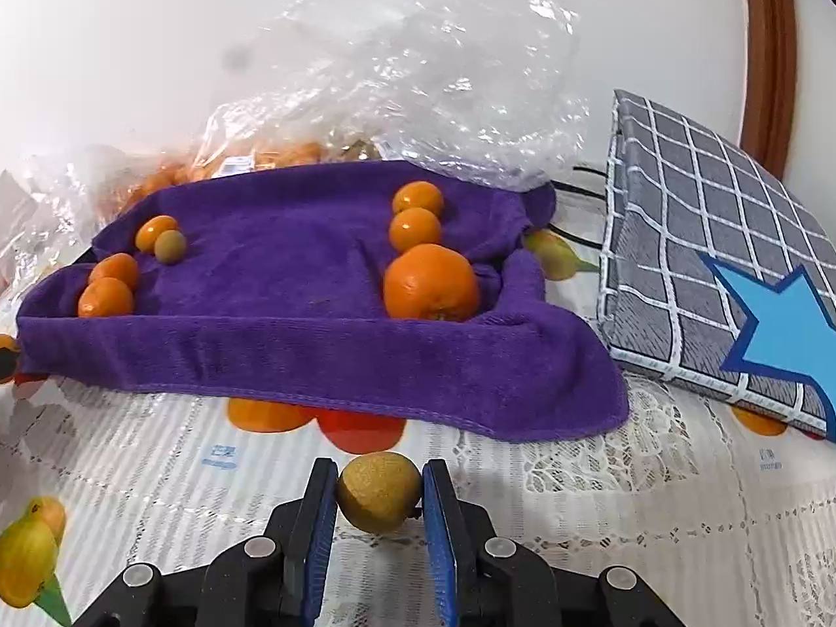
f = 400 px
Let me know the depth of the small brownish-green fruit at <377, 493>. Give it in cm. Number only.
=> 10.7
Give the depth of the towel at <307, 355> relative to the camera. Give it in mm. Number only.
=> 158
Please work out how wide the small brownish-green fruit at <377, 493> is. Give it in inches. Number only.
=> 0.9
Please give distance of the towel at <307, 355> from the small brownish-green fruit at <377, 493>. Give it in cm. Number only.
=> 7.0
